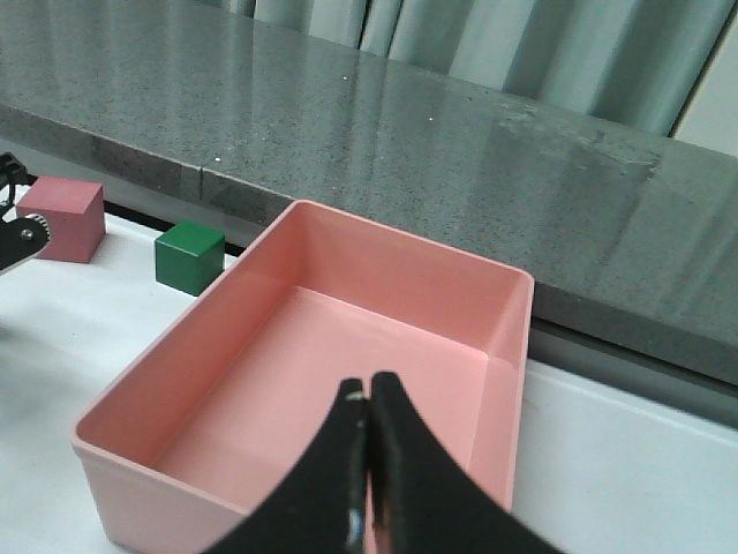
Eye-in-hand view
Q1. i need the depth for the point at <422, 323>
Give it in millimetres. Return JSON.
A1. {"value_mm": 579}

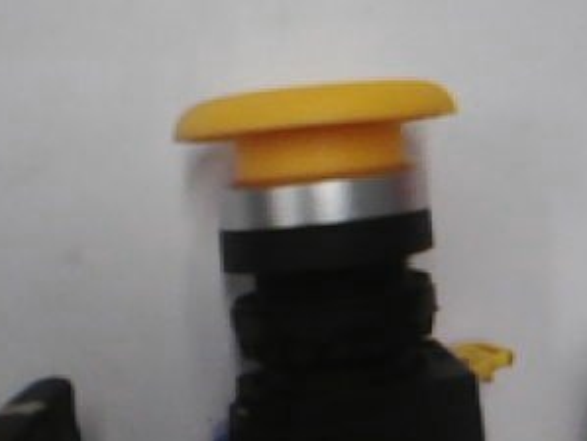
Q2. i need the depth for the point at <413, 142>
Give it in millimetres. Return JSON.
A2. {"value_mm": 156}

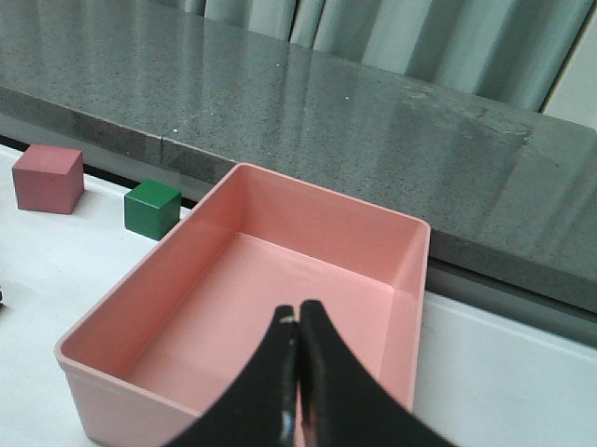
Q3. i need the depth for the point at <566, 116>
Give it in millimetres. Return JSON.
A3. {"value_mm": 1047}

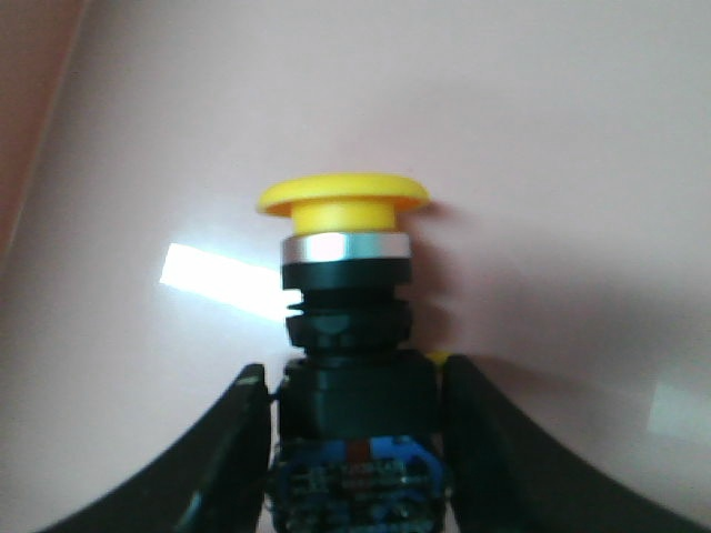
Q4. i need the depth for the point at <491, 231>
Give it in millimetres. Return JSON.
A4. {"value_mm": 141}

